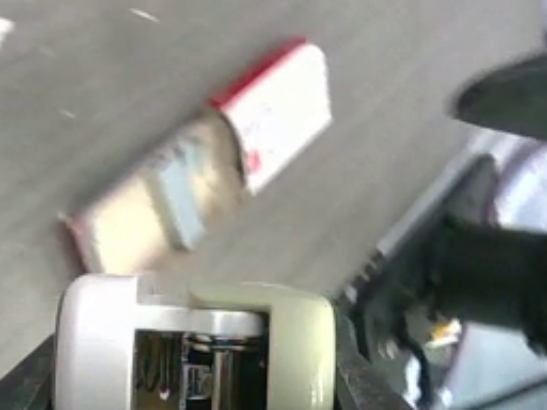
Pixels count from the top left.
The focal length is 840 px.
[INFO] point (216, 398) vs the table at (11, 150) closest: point (216, 398)
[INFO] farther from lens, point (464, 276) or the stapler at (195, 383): point (464, 276)
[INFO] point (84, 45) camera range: 10.6 inches
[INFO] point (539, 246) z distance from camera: 19.0 inches
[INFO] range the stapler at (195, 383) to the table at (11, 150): 6.3 inches
